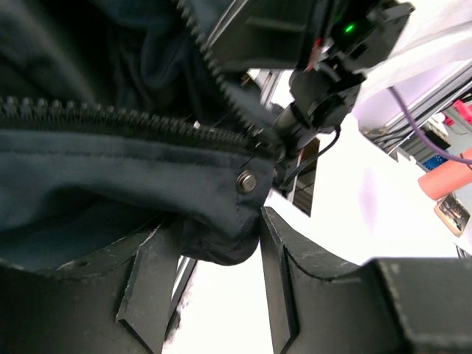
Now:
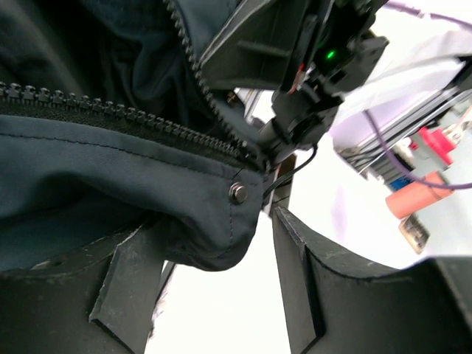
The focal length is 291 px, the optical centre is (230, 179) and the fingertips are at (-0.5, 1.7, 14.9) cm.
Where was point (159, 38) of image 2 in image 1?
[164, 22]
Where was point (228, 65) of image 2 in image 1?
[238, 45]
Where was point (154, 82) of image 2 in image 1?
[162, 68]
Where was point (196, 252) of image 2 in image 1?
[212, 247]
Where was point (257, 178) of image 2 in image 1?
[268, 166]
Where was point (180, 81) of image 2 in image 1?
[188, 65]
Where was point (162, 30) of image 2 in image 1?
[166, 13]
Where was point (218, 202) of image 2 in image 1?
[227, 193]
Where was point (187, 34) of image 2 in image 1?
[192, 14]
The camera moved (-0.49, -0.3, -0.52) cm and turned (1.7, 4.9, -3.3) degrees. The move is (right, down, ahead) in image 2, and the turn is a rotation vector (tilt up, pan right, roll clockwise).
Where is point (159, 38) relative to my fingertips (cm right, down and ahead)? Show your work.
Match in image 1: (164, 22)
Lens distortion: small
Corrected for the turn = (164, 22) rotated by (-1.7, -4.9, 3.3) degrees = (148, 25)
Shift in y = 25 - 38 = -13 px
Pixels from centre = 25 - 179 = -154 px
Depth = (focal length × move down - pixels from centre × move ahead) / shift = (291 × (-0.3) - (-154) × (-0.52)) / (-13) = (-87.3 - 80.08) / (-13) = -167.38 / (-13) = 12.9 cm
Right of the camera = (x - centre x) × depth / focal length = (159 - 230) × 12.9 / 291 = -3.1 cm
Down from the camera = (y - centre y) × depth / focal length = (38 - 179) × 12.9 / 291 = -6.3 cm
Offset = (right, down, depth) - fingertips = (-3.1, -6.3, 12.9) - (-0.5, 1.7, 14.9) = (-2.6, -8.0, -2.0) cm
Would the fingertips close on that exact spot? no
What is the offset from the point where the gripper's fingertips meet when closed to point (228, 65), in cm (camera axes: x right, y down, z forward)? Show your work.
Match in image 1: (238, 45)
Lens distortion: small
Corrected for the turn = (238, 45) rotated by (-1.7, -4.9, 3.3) degrees = (221, 55)
Shift in y = 55 - 65 = -10 px
Pixels from centre = 55 - 179 = -124 px
Depth = (focal length × move down - pixels from centre × move ahead) / shift = (291 × (-0.3) - (-124) × (-0.52)) / (-10) = (-87.3 - 64.48) / (-10) = -151.78 / (-10) = 15.2 cm
Right of the camera = (x - centre x) × depth / focal length = (228 - 230) × 15.2 / 291 = -0.1 cm
Down from the camera = (y - centre y) × depth / focal length = (65 - 179) × 15.2 / 291 = -6.0 cm
Offset = (right, down, depth) - fingertips = (-0.1, -6.0, 15.2) - (-0.5, 1.7, 14.9) = (0.4, -7.7, 0.3) cm
Would the fingertips close on that exact spot? no
